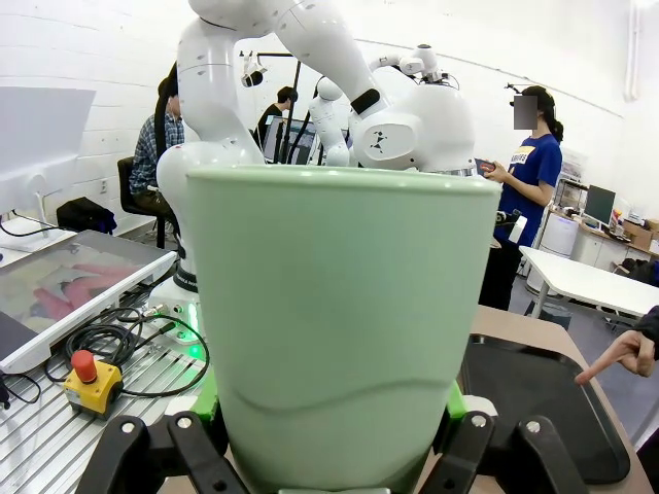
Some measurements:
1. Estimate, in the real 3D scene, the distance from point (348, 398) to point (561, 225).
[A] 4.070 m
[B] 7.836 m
[A]
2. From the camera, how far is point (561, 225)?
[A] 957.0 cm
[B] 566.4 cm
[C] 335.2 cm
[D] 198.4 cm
[C]
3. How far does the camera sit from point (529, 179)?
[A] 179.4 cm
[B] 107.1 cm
[A]
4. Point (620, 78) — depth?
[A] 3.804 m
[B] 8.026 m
[A]
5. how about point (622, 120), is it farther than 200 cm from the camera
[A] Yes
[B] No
[A]
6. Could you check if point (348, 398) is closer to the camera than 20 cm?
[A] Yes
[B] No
[A]
